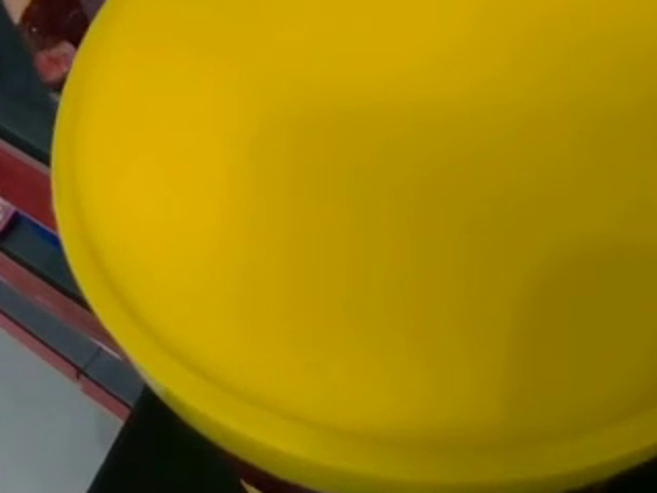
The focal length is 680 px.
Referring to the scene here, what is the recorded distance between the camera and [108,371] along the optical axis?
1246 mm

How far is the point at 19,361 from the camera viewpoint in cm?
136.1

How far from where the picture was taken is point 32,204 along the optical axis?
43.7 centimetres

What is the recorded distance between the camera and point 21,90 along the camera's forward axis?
457 millimetres

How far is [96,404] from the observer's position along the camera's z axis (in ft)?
4.25

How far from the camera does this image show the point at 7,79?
0.46m

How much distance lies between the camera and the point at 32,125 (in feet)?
1.44
